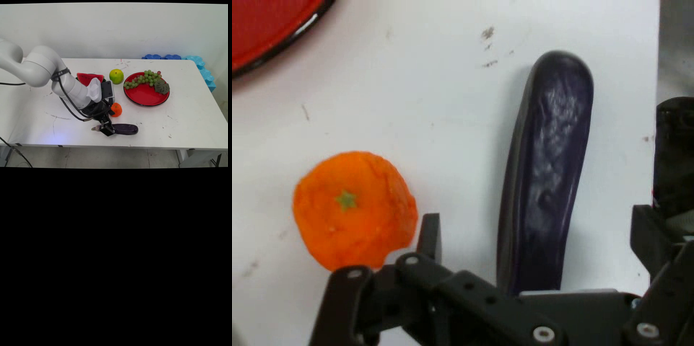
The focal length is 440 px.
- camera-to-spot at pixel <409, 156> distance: 25.8 cm.
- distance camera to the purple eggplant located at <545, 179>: 22.8 cm.
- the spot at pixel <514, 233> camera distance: 22.4 cm.
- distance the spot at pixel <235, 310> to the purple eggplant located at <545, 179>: 18.2 cm.
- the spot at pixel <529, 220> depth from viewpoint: 22.4 cm.
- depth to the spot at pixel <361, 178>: 20.5 cm.
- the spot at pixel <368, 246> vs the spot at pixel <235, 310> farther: The spot at pixel <235, 310>.
